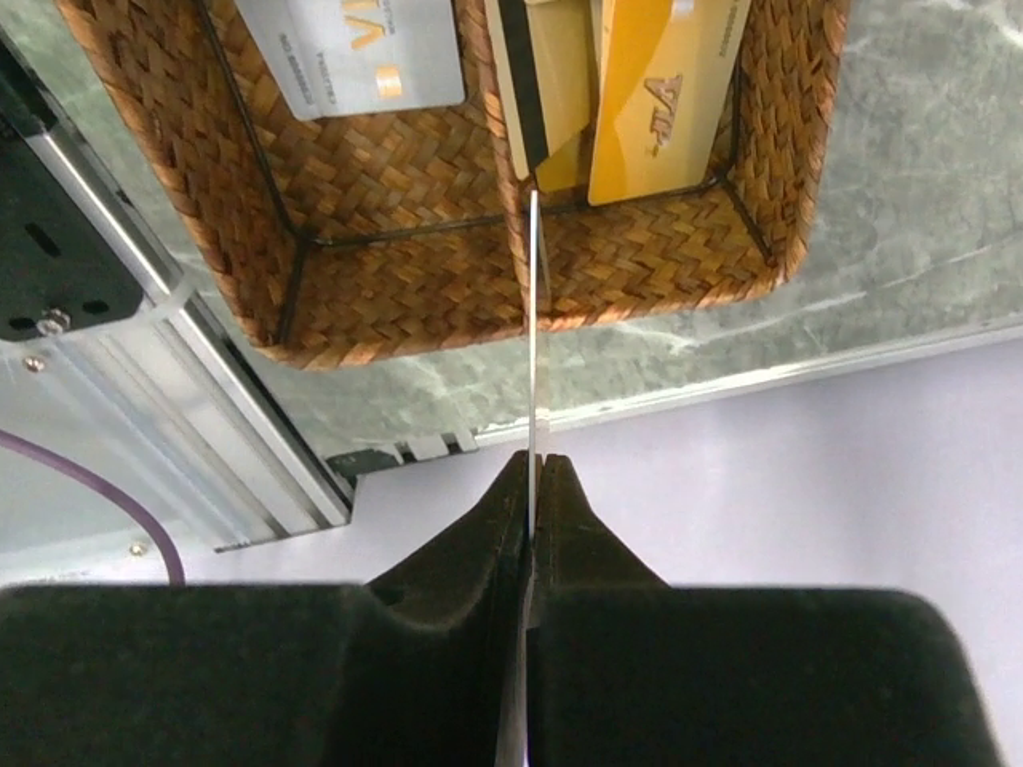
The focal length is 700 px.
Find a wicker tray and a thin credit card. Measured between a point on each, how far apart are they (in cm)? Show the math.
Wicker tray: pixel (352, 214), depth ≈ 28.8 cm
Thin credit card: pixel (362, 55), depth ≈ 24.2 cm
Difference in the image plane ≈ 4.9 cm
Depth difference = 28.8 - 24.2 = 4.6 cm
Straight-line distance = √(difference in the image plane² + depth difference²) = √(4.9² + 4.6²) = 6.7 cm
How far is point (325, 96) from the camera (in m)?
0.251
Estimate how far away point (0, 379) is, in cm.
33.4
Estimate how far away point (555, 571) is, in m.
0.082
